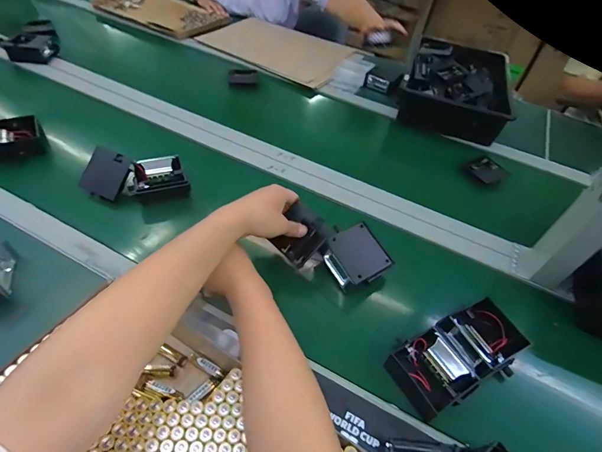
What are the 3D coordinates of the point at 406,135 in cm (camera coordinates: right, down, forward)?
(30.4, -26.1, 102.7)

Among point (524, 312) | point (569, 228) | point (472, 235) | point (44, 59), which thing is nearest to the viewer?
point (569, 228)

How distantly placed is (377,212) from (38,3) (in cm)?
152.5

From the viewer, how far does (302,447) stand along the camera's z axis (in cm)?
30.3

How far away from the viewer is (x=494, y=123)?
860mm

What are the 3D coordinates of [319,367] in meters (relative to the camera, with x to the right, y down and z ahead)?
(0.026, 0.193, 0.487)

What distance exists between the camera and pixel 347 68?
3.399 ft

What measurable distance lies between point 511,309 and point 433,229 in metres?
0.19

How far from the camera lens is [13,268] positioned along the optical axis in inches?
20.58

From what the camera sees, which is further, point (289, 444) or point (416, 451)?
point (416, 451)

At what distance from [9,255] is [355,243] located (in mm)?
514

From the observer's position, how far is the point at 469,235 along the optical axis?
0.67 meters

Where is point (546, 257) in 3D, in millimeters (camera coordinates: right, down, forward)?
(395, 51, 575)

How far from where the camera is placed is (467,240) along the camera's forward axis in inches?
26.05

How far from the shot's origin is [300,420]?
319 mm

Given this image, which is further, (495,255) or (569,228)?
(495,255)

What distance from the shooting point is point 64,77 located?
0.90 m

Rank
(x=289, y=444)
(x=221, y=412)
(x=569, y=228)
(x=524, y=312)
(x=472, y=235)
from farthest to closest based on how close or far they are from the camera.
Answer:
(x=472, y=235)
(x=524, y=312)
(x=569, y=228)
(x=221, y=412)
(x=289, y=444)

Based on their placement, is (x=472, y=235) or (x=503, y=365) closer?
(x=503, y=365)

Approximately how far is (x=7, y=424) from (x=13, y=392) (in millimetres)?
21

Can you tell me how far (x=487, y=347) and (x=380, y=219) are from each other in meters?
0.29

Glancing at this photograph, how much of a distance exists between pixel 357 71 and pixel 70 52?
118.9 cm

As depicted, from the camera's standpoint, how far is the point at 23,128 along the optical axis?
2.321ft
